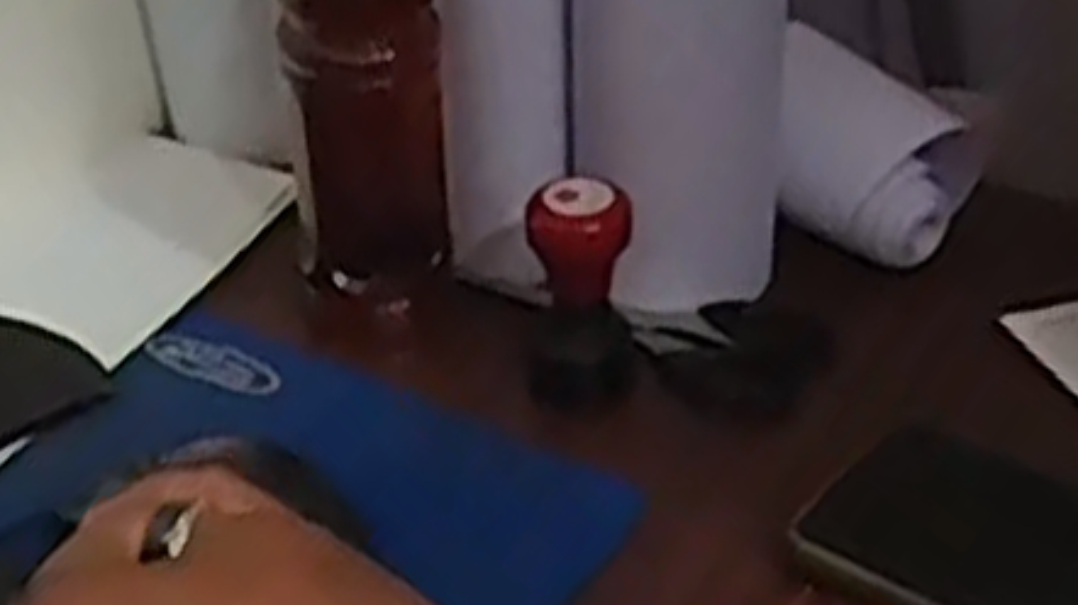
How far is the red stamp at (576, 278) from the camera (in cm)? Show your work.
Opposite edges: (577, 175), (582, 408)
True size ≈ 7.9 cm
Size in the image = √((582 − 577)² + (408 − 175)²) = 233 px
Focal length ≈ 1830 px
Depth = focal length × true size ÷ size in the image = 1830 × 7.9 ÷ 233 = 62.0 cm
